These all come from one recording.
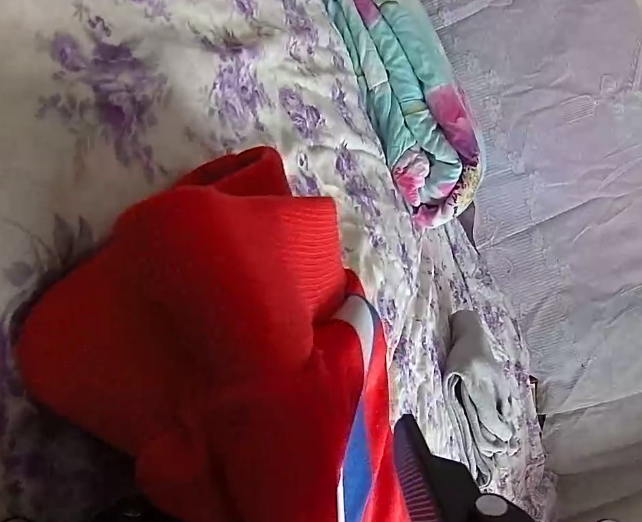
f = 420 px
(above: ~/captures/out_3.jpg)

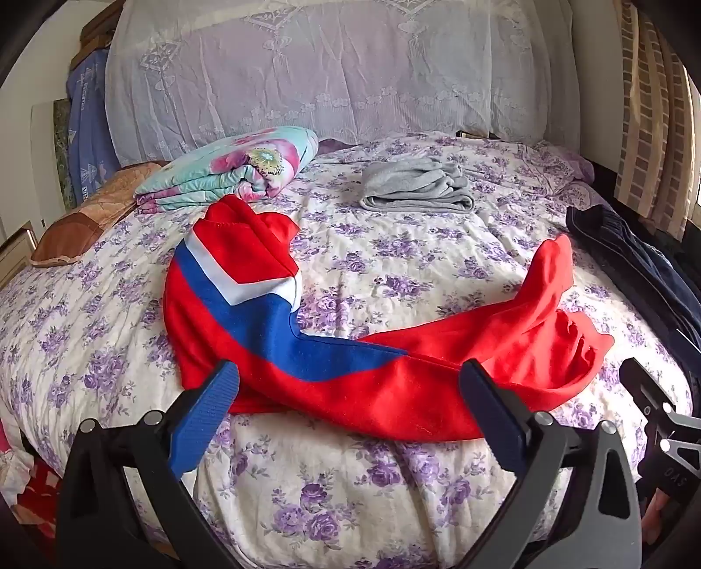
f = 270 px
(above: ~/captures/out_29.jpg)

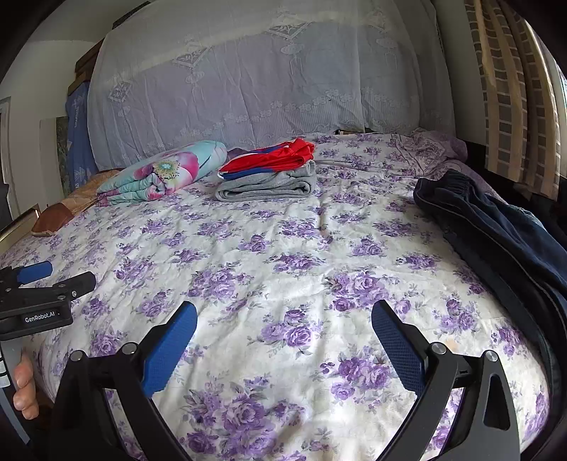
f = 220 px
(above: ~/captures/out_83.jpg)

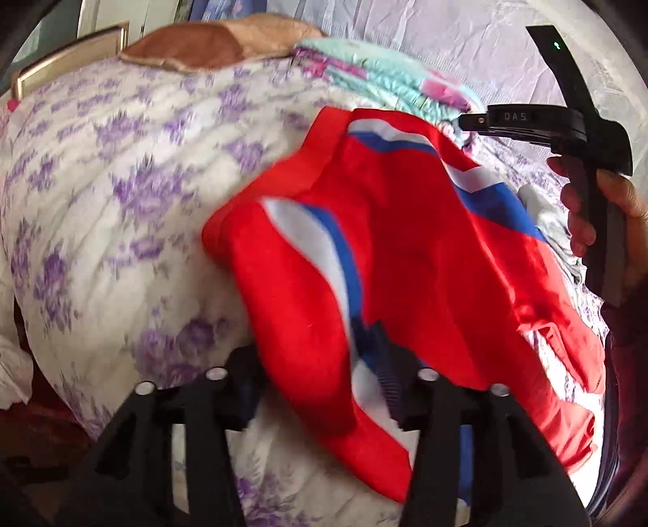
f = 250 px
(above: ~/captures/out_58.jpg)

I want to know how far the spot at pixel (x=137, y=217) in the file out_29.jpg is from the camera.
503 mm
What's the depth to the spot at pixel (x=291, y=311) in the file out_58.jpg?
94 mm
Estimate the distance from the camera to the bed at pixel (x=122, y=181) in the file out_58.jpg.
128 mm
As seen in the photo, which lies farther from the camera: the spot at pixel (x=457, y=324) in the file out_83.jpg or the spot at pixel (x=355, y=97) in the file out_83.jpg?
the spot at pixel (x=355, y=97) in the file out_83.jpg
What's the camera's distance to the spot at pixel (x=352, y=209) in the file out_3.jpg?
307 mm
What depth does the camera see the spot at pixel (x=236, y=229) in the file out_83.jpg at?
358 mm
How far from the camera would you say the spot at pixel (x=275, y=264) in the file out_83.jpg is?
264 mm
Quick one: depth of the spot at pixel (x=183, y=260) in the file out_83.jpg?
293 mm
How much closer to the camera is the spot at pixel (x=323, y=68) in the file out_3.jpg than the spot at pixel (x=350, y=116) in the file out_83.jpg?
355 mm
